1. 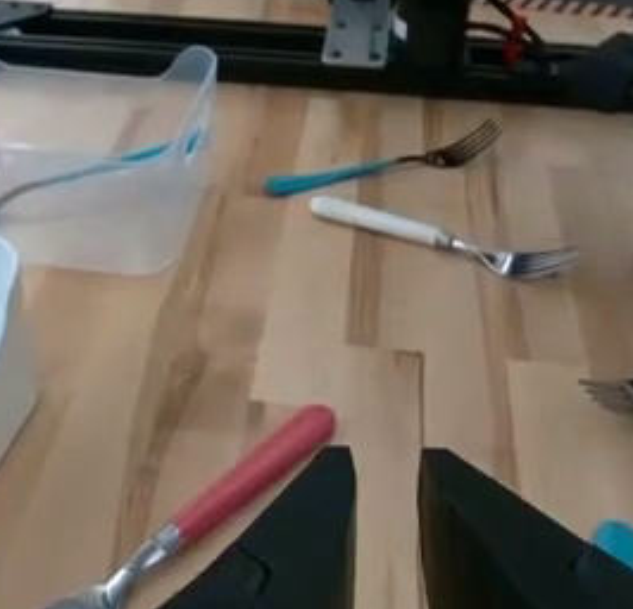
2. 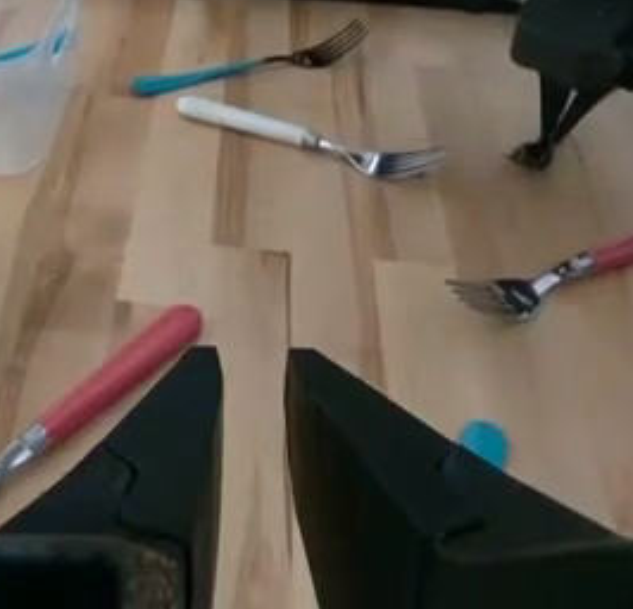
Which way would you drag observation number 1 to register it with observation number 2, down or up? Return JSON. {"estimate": "up"}
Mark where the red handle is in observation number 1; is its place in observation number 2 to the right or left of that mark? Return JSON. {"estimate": "left"}
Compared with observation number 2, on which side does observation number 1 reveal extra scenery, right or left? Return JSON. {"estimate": "left"}
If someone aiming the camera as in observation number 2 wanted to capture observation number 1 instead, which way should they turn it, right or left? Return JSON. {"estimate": "left"}
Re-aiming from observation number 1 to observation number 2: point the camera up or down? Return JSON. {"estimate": "down"}
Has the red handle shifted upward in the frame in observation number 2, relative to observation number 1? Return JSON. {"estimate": "yes"}
